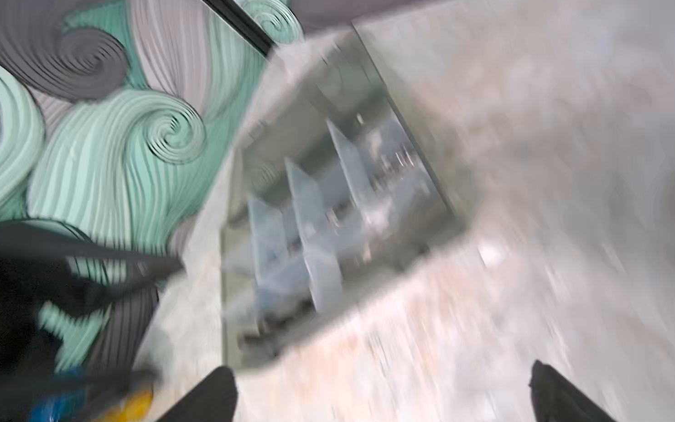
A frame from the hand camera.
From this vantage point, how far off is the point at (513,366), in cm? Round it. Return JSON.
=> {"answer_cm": 22}
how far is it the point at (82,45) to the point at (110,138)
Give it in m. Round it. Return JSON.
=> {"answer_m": 0.14}
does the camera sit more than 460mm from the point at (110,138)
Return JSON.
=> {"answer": true}
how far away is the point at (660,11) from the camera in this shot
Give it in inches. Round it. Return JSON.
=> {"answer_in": 9}
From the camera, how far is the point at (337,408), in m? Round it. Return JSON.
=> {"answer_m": 0.31}
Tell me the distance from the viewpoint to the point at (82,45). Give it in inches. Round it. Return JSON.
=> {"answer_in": 22}
